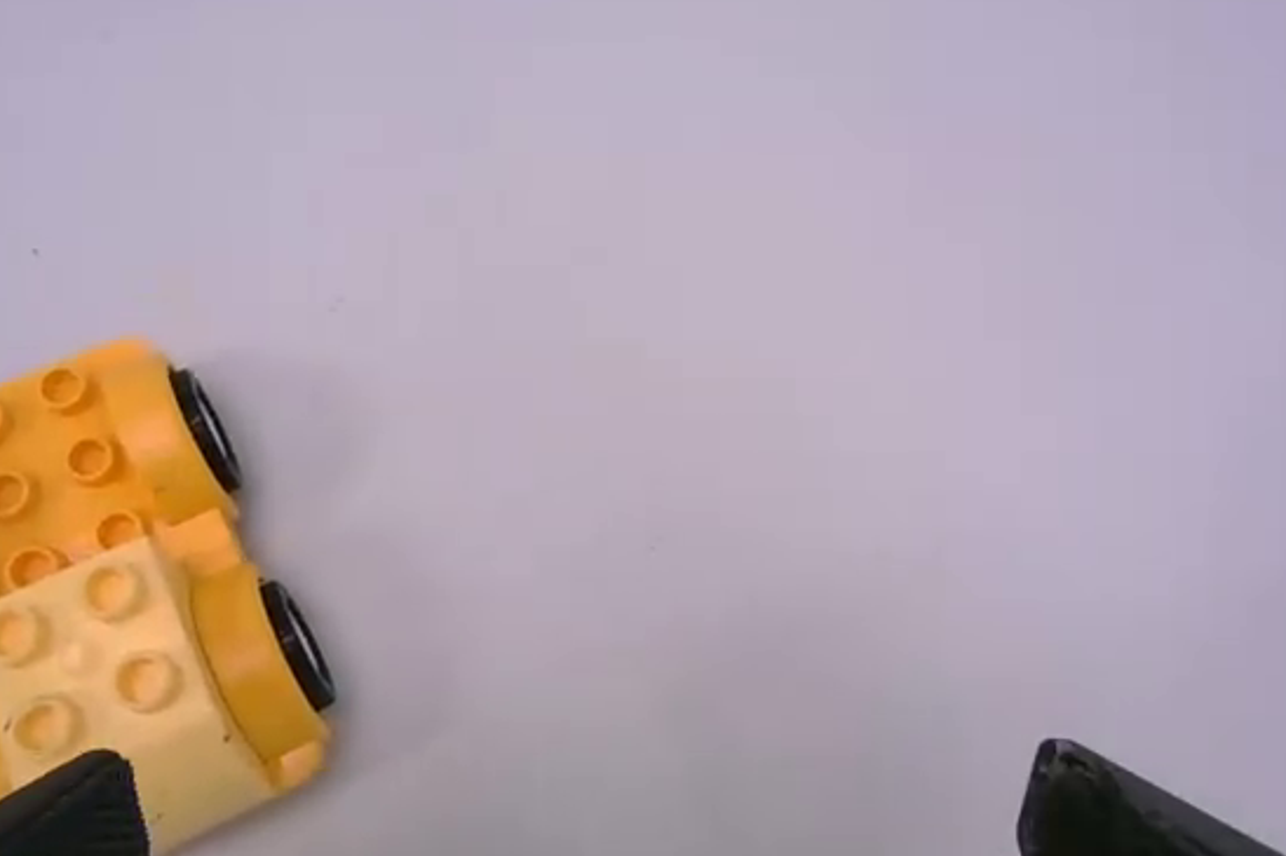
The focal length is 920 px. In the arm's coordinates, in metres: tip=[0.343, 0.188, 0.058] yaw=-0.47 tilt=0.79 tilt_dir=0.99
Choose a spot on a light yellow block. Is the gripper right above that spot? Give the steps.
Light yellow block: pixel (120, 676)
Going straight down, the gripper lands at: (530, 790)
Offset right in the picture ~ -0.067 m
Offset up in the picture ~ 0.017 m
Picture right, in the arm's axes = (cos(yaw), sin(yaw)) = (cos(-0.47), sin(-0.47)) = (0.892, -0.453)
Picture up, in the arm's axes = (-sin(yaw), cos(yaw)) = (0.453, 0.892)
Move = offset right * picture right + offset up * picture up = -0.067 * (0.892, -0.453) + 0.017 * (0.453, 0.892) = (-0.052, 0.046) m
Target = tip + move = (0.343, 0.188) + (-0.052, 0.046) = (0.291, 0.234) m
Length of the move = sqrt((-0.052)**2 + 0.046**2) = 0.069 m
Lined up (within 0.02 m)? 0.069 >= 0.02, so no
